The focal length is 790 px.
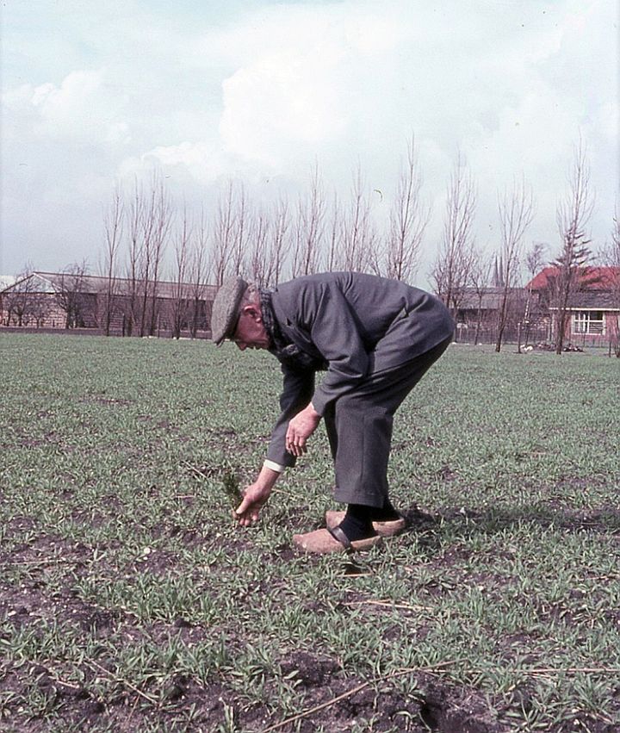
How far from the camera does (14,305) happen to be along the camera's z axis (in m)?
50.7

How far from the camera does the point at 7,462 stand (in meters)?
5.67

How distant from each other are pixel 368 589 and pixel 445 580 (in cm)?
36

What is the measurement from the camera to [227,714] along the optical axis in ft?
7.26

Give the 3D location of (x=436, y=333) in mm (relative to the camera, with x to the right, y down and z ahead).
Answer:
(558, -145, 3516)

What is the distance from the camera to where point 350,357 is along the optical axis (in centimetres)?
330

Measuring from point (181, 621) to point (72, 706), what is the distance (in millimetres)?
593

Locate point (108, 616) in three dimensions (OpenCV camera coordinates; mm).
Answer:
(-727, 903, 2873)

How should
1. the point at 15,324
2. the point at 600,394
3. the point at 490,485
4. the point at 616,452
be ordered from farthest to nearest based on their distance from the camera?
the point at 15,324, the point at 600,394, the point at 616,452, the point at 490,485

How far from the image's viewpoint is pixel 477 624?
9.25 feet

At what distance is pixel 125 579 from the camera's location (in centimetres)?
325

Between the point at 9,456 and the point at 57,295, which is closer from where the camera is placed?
the point at 9,456

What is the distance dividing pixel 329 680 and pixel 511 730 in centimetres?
55

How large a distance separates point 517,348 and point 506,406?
32.7 m

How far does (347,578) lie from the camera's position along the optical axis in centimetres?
329

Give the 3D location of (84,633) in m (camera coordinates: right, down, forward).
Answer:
(-0.77, 0.91, 2.72)

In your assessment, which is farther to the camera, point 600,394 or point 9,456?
point 600,394

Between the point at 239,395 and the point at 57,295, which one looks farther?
the point at 57,295

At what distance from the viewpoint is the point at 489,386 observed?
13.7 meters

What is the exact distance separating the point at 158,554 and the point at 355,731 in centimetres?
168

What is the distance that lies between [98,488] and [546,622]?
2873 mm

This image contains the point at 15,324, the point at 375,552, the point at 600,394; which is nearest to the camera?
the point at 375,552

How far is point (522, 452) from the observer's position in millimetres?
6629
